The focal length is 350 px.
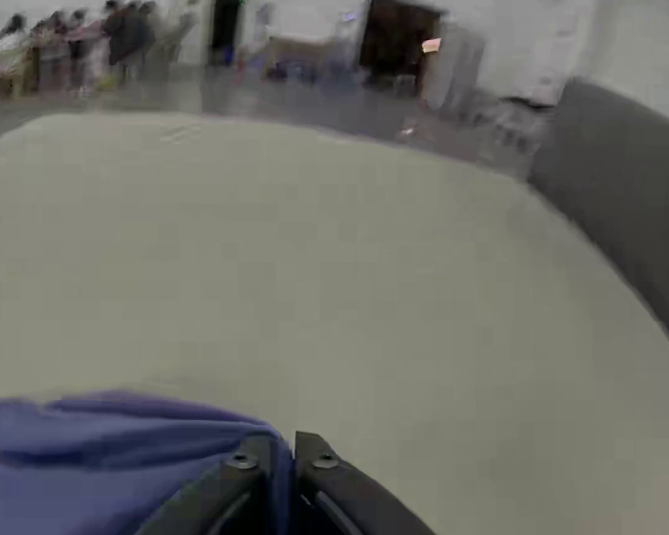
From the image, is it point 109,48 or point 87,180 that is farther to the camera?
point 109,48

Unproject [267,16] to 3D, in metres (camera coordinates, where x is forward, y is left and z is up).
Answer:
(5.265, 1.035, 4.586)

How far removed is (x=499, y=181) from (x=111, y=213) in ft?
4.464

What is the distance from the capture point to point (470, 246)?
755mm

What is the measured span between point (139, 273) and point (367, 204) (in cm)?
51.5

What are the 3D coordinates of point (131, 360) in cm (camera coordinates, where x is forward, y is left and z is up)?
(32.7, 21.7, -10.1)

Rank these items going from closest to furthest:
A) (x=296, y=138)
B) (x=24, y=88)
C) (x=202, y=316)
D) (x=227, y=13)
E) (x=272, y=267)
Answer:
(x=202, y=316) → (x=272, y=267) → (x=296, y=138) → (x=24, y=88) → (x=227, y=13)

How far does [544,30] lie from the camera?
604.9cm

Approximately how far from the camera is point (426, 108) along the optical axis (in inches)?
257.50

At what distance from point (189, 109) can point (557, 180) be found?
11.117ft

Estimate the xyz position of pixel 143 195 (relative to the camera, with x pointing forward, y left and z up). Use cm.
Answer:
(60.3, 36.4, 14.6)

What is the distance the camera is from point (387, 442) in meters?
0.335

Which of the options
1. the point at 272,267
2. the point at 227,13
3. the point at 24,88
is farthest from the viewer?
the point at 227,13

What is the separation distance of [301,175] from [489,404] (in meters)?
0.649

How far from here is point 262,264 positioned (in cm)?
52.0

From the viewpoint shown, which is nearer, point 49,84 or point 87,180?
point 87,180

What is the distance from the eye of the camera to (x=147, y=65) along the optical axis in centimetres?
397.6

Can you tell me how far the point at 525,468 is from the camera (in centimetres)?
33.8

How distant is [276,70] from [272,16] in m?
1.157

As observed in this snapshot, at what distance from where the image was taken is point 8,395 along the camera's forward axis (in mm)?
235

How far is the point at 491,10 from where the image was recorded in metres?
5.795

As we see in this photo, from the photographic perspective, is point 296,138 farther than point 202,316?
Yes

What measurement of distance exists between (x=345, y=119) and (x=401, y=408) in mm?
4300
